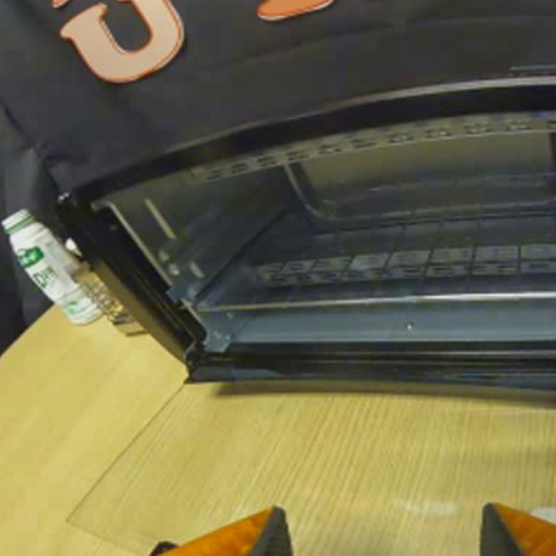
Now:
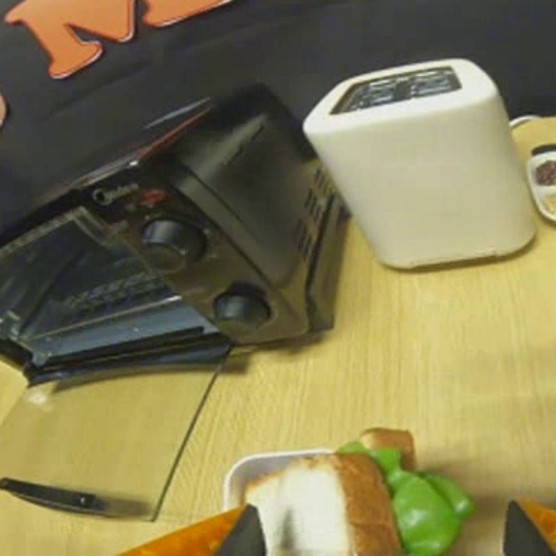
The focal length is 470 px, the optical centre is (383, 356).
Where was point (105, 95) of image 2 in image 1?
[318, 50]
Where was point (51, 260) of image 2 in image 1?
[252, 212]
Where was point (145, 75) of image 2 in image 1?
[380, 37]
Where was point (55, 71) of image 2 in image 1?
[267, 11]
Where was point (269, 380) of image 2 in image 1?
out of view
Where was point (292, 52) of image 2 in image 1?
out of view
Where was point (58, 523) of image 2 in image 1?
out of view
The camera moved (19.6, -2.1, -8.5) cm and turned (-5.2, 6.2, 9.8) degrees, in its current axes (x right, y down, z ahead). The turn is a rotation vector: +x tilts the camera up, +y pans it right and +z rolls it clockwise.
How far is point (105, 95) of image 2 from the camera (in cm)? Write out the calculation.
In image 1: (318, 50)
Lens distortion: too large to triangulate
Depth ≈ 50.2 cm
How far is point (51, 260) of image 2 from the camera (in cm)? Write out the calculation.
In image 1: (252, 212)
Lens distortion: too large to triangulate
Depth ≈ 41.0 cm
